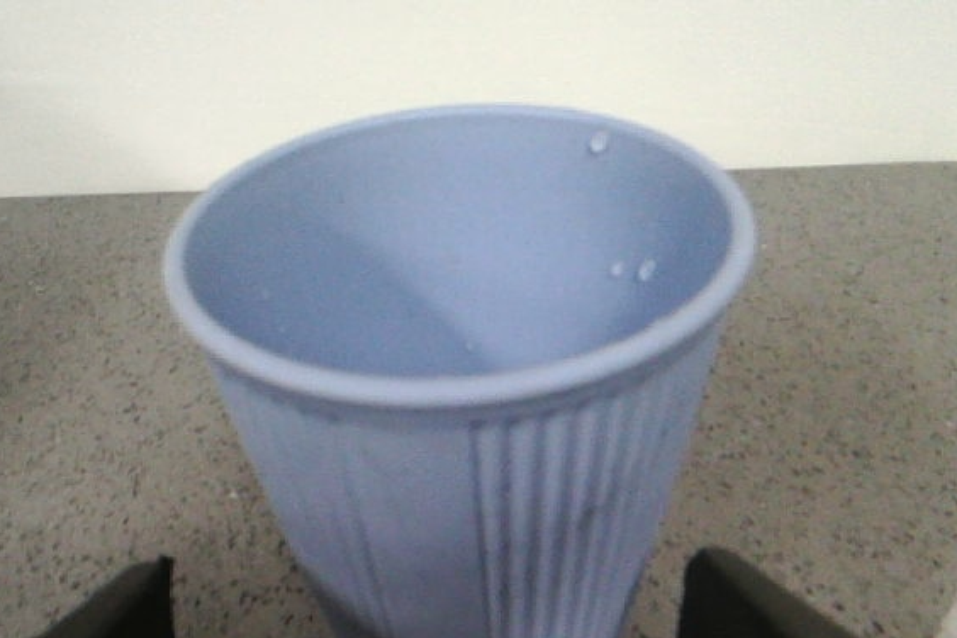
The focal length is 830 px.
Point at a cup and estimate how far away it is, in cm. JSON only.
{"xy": [462, 425], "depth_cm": 9.7}
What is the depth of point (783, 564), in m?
0.213
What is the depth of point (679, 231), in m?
0.134
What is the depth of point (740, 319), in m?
0.296
